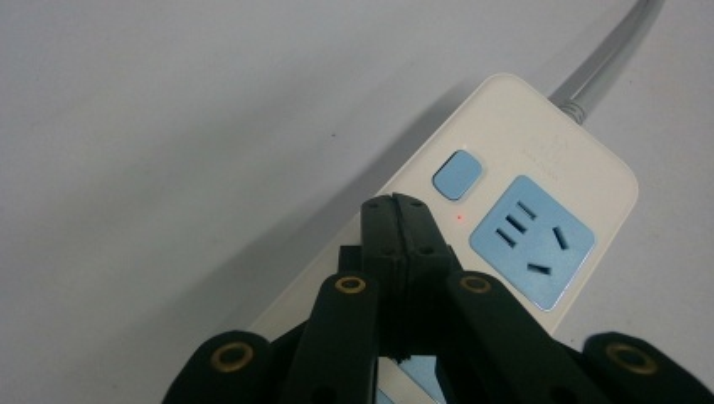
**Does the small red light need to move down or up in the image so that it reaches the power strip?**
up

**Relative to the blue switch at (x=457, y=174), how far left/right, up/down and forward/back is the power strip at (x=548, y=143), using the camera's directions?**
right 1.4 in; up 0.5 in; forward 0.3 in

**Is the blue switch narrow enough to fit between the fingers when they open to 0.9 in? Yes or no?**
yes

